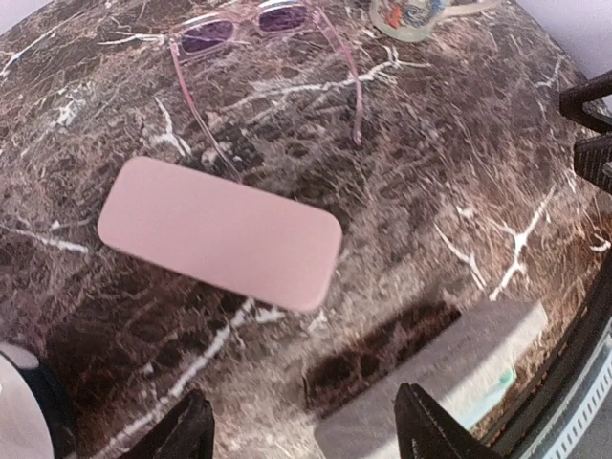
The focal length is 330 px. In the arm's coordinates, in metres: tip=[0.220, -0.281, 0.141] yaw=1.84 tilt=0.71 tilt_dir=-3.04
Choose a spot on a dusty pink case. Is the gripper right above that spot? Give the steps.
Dusty pink case: at (247, 241)
Where the gripper would land: (278, 361)
Offset right in the picture ≈ -0.021 m
Offset up in the picture ≈ 0.077 m
Picture right, in the arm's axes = (cos(yaw), sin(yaw)) = (cos(1.84), sin(1.84)) = (-0.266, 0.964)
Picture up, in the arm's axes = (-sin(yaw), cos(yaw)) = (-0.964, -0.266)
Move = offset right * picture right + offset up * picture up = -0.021 * (-0.266, 0.964) + 0.077 * (-0.964, -0.266) = (-0.069, -0.041) m
Target = tip + move = (0.220, -0.281) + (-0.069, -0.041) = (0.151, -0.322) m
Length of the move = sqrt((-0.069)^2 + (-0.041)^2) = 0.080 m
Lined up (within 0.02 m)? 0.080 >= 0.02, so no
